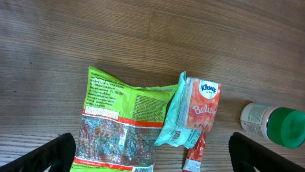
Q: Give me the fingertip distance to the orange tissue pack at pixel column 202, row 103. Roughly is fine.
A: About 14 centimeters
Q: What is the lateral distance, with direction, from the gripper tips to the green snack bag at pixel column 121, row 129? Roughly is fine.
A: 5 centimeters to the left
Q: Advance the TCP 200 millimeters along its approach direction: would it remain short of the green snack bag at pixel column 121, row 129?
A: No
